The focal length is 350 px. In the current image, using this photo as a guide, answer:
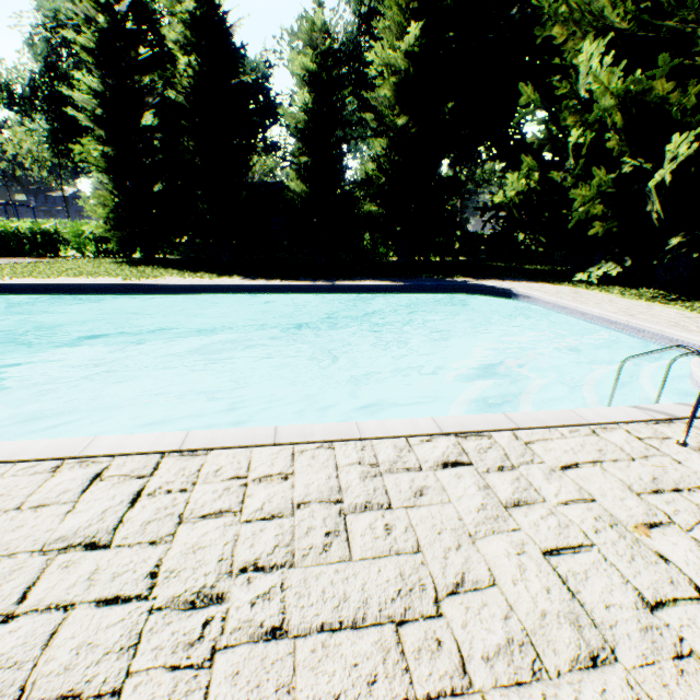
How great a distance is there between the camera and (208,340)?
1293 cm

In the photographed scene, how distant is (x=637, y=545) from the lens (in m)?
2.35

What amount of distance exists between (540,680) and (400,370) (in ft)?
30.9

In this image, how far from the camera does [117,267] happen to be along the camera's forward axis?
15.6 metres

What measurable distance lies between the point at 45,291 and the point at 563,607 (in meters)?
15.2

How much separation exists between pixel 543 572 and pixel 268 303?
11857 mm

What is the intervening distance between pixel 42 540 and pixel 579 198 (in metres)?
14.9

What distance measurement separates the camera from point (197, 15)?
15.4m

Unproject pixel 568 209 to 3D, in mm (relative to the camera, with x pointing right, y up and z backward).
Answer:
(10238, 6594, -16422)

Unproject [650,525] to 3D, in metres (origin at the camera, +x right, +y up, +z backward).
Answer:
(2.15, -1.26, -2.51)

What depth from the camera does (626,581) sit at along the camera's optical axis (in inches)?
82.7

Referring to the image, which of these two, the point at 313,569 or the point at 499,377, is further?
the point at 499,377

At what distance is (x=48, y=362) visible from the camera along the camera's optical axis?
12.4 m

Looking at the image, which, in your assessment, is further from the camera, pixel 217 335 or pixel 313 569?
pixel 217 335

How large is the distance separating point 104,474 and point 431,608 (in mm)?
2687

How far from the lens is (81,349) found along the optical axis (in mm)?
12375

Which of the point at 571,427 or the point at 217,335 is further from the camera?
the point at 217,335

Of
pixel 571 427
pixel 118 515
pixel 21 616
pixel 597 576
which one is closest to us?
pixel 21 616

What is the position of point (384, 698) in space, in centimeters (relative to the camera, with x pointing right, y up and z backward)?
(15, -154, -155)

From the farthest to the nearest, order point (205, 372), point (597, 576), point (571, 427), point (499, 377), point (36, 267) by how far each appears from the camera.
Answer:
point (36, 267) > point (205, 372) > point (499, 377) > point (571, 427) > point (597, 576)

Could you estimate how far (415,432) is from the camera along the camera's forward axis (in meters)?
3.52

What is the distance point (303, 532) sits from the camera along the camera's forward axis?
2.39m

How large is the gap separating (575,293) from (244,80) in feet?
61.9
